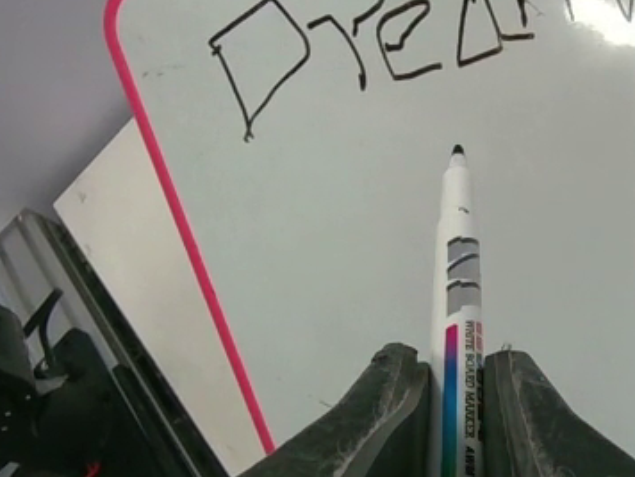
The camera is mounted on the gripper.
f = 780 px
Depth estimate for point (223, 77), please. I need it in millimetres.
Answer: It's roughly 355 millimeters from the lens.
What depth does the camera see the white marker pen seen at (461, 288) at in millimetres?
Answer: 152 millimeters or so.
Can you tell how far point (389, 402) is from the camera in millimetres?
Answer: Approximately 108 millimeters.
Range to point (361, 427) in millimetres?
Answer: It's about 98 millimeters away.
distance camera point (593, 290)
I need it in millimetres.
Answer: Estimated at 314 millimeters.
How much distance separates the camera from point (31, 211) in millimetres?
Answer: Approximately 804 millimeters.
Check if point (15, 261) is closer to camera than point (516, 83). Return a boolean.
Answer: false
